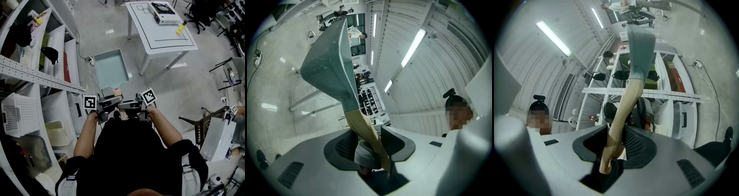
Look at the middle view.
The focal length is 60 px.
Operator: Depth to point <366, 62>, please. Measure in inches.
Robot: ~193.7 inches.
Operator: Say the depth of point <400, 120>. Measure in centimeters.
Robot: ~348.6 centimeters.
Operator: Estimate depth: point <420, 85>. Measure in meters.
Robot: ~1.567 meters.
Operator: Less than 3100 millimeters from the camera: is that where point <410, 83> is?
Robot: Yes.
